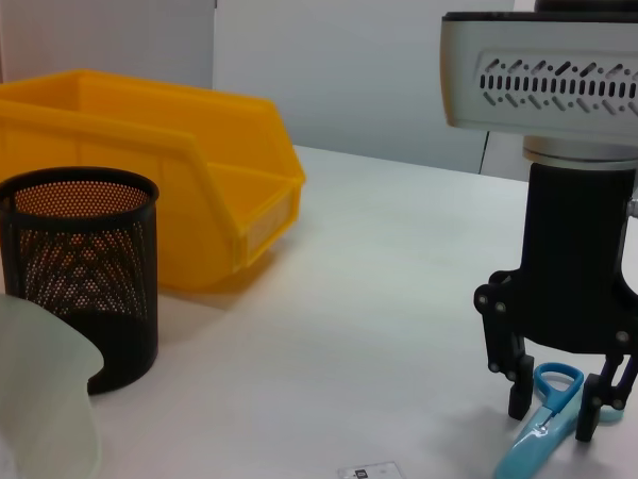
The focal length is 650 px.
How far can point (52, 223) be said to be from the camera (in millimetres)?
310

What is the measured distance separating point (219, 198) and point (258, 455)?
16.8cm

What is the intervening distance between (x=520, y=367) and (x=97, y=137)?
29.7cm

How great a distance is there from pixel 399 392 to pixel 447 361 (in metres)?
0.051

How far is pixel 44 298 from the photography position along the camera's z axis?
12.99 inches

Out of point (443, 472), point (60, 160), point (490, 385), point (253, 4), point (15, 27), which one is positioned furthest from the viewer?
point (253, 4)

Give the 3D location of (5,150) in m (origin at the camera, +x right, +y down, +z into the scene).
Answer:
(-0.218, -0.062, 0.456)

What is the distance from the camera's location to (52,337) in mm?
302

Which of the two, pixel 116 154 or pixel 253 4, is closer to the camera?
pixel 116 154

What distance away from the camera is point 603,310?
0.290 m

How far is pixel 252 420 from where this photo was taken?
1.133ft

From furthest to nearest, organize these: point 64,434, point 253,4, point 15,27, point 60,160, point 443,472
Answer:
point 253,4 → point 15,27 → point 60,160 → point 443,472 → point 64,434

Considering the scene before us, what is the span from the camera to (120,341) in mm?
352

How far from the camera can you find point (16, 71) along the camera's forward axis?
529mm

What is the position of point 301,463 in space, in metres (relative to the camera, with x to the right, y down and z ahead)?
(-0.009, 0.110, 0.320)

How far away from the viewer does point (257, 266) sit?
51.6 cm

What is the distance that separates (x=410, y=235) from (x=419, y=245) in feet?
0.073

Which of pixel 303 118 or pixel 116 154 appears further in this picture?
pixel 303 118

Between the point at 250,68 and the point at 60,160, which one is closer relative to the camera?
the point at 60,160

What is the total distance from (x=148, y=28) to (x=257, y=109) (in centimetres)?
26.1

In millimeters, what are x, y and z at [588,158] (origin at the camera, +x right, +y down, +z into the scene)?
(109, -33, 265)

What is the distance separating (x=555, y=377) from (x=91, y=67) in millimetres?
494

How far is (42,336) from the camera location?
303 millimetres
